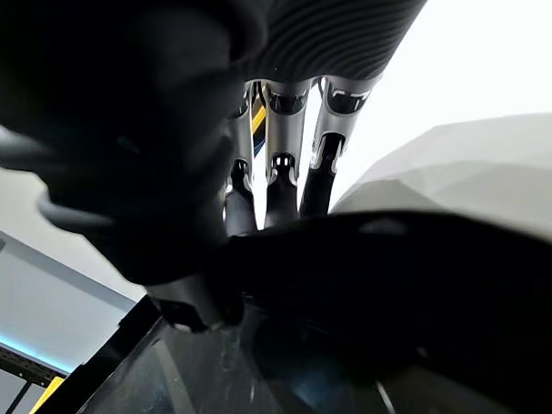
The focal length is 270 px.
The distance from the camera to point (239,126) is 11 centimeters.
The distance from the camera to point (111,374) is 18 centimeters.
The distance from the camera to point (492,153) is 9 centimeters.
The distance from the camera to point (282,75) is 7 centimeters.
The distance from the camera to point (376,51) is 7 centimeters.
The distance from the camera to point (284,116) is 11 centimeters.
